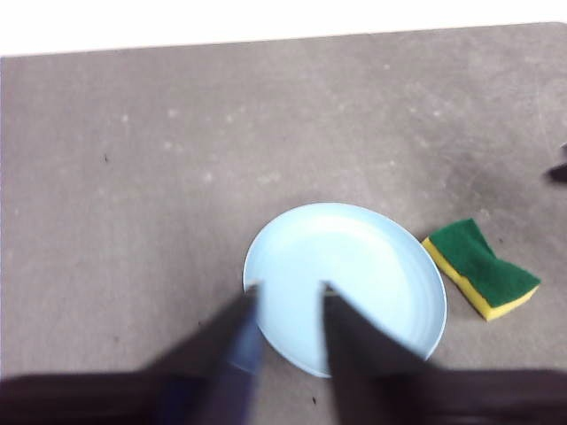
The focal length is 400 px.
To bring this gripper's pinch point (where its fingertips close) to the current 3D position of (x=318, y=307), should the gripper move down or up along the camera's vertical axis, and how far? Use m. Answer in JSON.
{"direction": "down", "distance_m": 0.068}

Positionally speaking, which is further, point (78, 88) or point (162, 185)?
point (78, 88)

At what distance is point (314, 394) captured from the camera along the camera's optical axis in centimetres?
35.0

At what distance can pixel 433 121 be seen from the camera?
0.645 metres

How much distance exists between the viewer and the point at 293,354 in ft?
1.186

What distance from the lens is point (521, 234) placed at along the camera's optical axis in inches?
19.77

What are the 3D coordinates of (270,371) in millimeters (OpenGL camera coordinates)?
(-17, -141, -359)

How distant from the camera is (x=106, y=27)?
0.660 meters

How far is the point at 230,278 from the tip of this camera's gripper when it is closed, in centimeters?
29.4

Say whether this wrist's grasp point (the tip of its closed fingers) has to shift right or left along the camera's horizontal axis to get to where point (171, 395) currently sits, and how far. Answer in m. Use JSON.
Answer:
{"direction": "left", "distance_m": 0.017}

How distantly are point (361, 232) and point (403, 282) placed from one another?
0.074 metres

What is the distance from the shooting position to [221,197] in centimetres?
49.1

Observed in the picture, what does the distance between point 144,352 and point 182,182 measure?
216 mm

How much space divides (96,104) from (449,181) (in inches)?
20.26

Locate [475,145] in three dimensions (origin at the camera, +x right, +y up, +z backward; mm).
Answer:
(281, 103, -614)

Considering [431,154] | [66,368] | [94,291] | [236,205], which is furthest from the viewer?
[431,154]

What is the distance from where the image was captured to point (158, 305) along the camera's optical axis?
0.389m

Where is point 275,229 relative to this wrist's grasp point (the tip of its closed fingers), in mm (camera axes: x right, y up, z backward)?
(-17, 9, -307)

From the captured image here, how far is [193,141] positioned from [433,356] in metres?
0.397

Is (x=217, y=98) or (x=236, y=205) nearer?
(x=236, y=205)

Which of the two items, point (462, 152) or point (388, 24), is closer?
point (462, 152)

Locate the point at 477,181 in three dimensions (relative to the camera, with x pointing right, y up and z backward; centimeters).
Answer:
(26.1, 4.5, -56.2)

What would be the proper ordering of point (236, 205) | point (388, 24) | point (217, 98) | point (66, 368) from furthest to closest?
point (388, 24) > point (217, 98) > point (236, 205) > point (66, 368)

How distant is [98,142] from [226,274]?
10.51 inches

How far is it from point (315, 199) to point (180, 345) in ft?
1.390

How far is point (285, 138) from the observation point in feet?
1.905

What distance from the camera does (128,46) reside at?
69.3 centimetres
